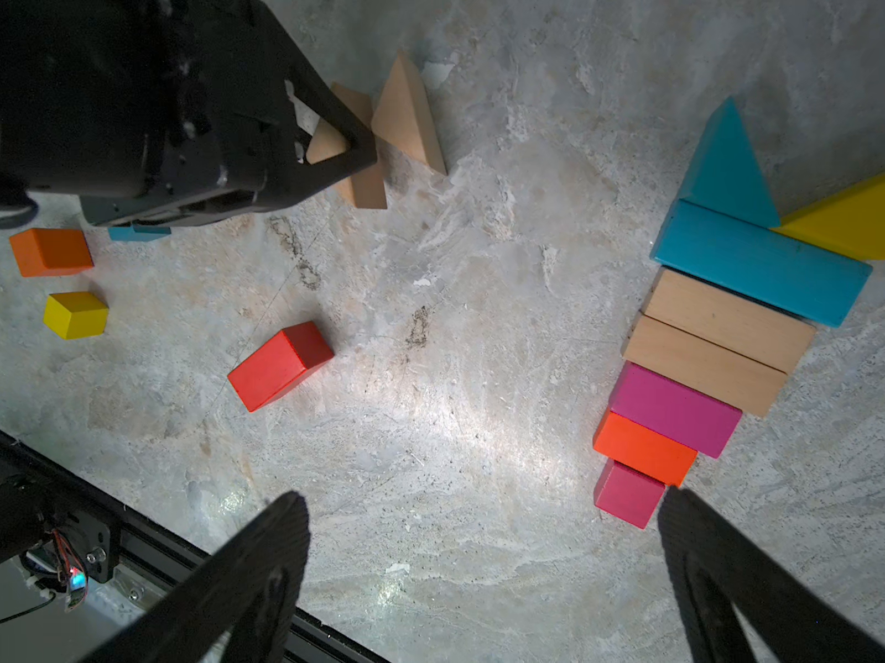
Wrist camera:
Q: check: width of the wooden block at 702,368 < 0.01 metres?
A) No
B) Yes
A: A
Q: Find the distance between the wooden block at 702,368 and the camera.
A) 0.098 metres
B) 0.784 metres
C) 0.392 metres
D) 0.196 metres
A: D
